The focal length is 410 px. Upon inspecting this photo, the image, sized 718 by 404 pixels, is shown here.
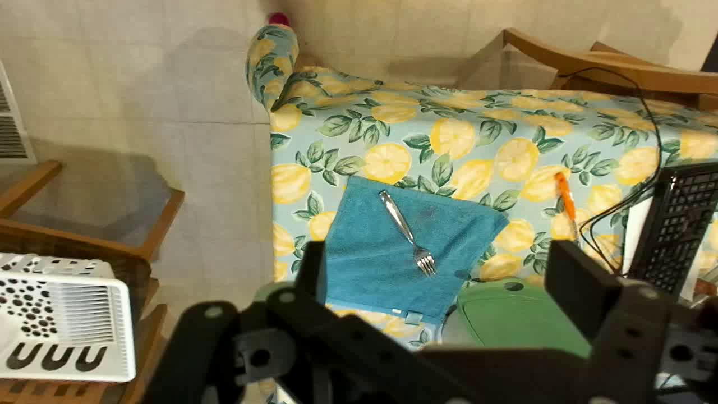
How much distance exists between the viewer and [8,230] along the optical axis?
107.2cm

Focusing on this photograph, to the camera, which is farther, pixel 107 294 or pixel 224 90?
pixel 224 90

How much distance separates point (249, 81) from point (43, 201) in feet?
3.659

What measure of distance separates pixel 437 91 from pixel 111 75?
41.53 inches

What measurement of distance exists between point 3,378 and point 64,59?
2.957ft

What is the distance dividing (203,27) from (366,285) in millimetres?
938

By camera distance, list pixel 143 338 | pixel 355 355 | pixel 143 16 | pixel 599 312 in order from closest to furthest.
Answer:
pixel 355 355 < pixel 599 312 < pixel 143 16 < pixel 143 338

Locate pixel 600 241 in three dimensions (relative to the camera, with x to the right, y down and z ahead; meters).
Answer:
(0.469, 0.072, 0.810)

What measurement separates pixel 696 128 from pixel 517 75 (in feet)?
2.436

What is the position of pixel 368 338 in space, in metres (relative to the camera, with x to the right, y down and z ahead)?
(0.001, 0.029, 0.091)

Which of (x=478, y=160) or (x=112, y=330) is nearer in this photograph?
(x=478, y=160)

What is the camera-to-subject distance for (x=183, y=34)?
4.024 feet

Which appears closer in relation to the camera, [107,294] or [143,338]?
[107,294]

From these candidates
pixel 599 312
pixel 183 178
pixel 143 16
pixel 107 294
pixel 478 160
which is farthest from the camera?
pixel 183 178

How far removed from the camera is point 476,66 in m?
1.365

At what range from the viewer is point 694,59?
4.749 ft

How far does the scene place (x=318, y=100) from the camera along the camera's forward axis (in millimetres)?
688

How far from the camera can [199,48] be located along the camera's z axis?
4.104 ft

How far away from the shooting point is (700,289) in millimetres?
897

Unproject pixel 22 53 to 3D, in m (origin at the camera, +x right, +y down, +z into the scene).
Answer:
(-0.994, -0.445, 1.206)

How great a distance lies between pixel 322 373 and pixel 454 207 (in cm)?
65.5

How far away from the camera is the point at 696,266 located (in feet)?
2.828

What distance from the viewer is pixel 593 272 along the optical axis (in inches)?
5.08
